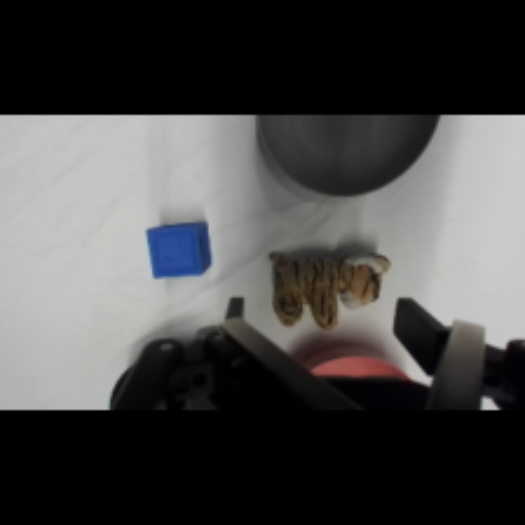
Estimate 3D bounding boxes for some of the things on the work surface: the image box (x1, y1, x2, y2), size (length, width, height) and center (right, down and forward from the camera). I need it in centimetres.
1. tiger plush toy: [270, 253, 391, 330], [12.6, 7.0, 7.6], [7.7, 2.7, 32.7] cm
2. blue cube: [148, 223, 211, 279], [6.1, 5.7, 4.9], [-9.3, -1.7, 33.4] cm

